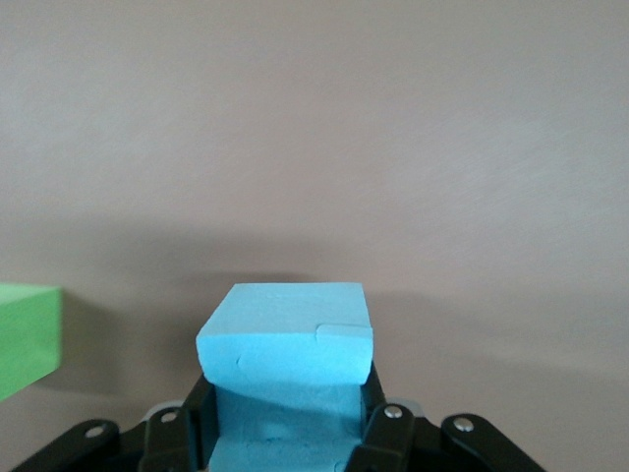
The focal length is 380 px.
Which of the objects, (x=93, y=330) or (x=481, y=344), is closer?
(x=481, y=344)

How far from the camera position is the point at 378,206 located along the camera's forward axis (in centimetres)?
24.7

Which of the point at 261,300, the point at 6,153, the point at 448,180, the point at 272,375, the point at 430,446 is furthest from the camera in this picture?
the point at 6,153

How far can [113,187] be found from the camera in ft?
0.855

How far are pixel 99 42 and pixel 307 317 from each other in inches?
9.55

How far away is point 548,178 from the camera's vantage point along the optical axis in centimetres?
23.7

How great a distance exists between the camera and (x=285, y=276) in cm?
25.6

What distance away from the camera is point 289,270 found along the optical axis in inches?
10.05

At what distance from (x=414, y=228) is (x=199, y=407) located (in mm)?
172

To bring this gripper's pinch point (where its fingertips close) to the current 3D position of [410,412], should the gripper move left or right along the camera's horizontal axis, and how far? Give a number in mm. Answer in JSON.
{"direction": "right", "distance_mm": 39}

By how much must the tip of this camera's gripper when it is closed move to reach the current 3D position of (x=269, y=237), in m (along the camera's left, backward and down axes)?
(0.021, -0.091, -0.060)

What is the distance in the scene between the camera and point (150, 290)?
264 millimetres

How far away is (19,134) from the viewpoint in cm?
26.3

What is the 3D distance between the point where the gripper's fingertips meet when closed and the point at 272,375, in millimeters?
34

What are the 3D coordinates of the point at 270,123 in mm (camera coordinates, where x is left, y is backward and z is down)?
(30, -249, -75)

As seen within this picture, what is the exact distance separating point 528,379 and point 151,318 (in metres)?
0.257

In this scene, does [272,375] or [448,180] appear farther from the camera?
[448,180]

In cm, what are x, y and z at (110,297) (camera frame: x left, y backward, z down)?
(14.6, -26.7, 4.2)

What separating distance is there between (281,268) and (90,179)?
14.6 cm

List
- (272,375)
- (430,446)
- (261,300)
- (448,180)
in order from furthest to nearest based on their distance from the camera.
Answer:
(448,180) → (261,300) → (272,375) → (430,446)

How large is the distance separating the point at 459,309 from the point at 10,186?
12.61 inches

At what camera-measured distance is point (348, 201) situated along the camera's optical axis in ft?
0.815

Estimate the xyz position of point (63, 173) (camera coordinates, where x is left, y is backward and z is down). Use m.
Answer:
(0.176, -0.262, -0.045)

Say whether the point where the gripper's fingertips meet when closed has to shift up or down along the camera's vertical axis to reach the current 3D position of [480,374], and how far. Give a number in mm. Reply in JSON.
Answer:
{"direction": "down", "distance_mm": 30}

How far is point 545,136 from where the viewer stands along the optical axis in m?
0.235

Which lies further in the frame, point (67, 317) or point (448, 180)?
point (67, 317)

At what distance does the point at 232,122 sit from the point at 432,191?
13.8 cm
